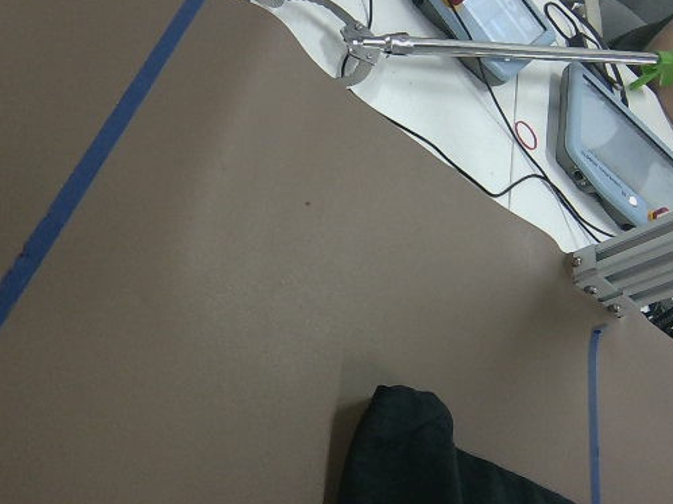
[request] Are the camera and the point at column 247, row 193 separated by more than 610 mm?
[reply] No
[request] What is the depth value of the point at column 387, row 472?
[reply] About 33.2 cm
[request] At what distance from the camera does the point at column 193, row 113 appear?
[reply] About 36.1 cm
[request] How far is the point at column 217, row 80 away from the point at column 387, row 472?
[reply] About 24.8 cm
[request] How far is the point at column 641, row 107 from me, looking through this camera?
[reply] About 111.1 cm
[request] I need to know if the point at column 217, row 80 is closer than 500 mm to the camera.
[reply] Yes
